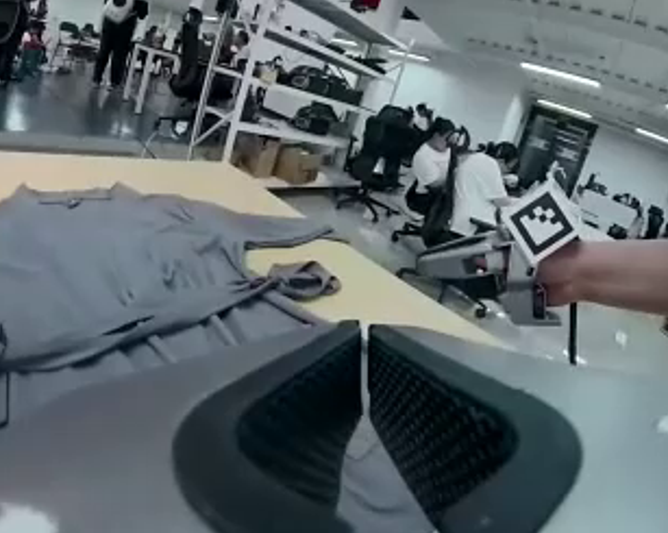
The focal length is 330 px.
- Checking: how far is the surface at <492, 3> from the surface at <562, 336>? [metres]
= 3.66
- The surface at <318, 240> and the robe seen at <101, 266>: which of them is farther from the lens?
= surface at <318, 240>
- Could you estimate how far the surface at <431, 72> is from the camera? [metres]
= 4.57
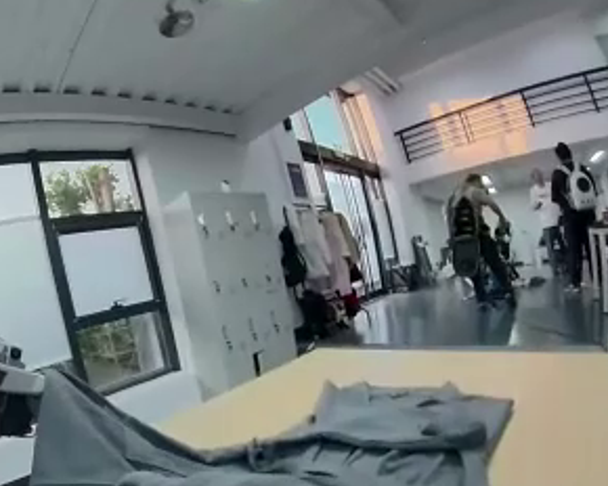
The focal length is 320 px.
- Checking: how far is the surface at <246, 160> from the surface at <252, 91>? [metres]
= 0.77
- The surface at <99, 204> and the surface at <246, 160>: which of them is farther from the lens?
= surface at <246, 160>
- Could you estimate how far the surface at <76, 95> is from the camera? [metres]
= 2.14
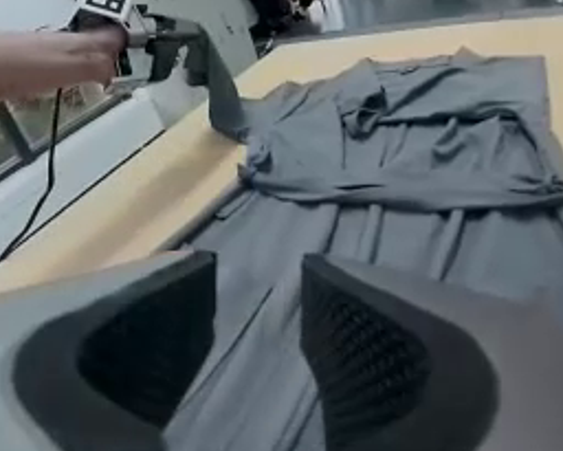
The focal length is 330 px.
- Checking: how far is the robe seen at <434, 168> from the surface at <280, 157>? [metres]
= 0.21
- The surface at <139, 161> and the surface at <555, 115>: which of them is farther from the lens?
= surface at <139, 161>
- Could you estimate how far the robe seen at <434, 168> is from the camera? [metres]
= 0.37
